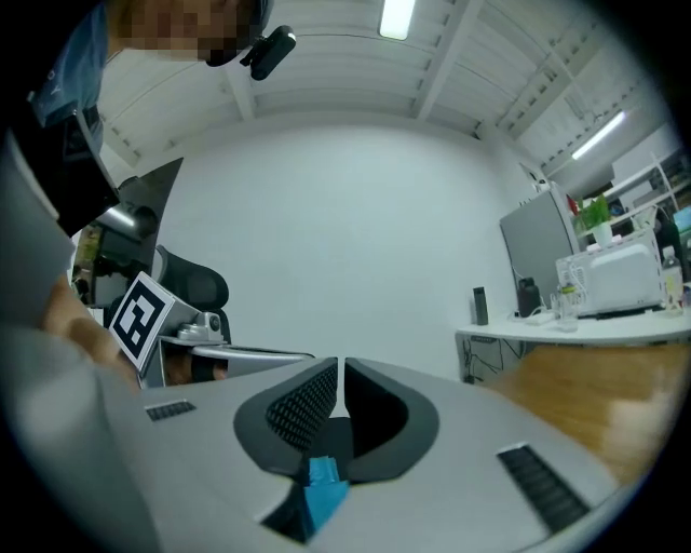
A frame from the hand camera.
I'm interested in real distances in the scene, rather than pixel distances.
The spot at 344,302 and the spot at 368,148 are 111.8 cm apart.
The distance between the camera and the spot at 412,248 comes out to 88.4 cm.
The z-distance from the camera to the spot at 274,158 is 95.4 cm.
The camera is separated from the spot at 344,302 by 79.8 cm.
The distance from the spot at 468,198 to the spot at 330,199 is 104.3 cm.
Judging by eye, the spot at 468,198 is 100.6 cm from the camera.
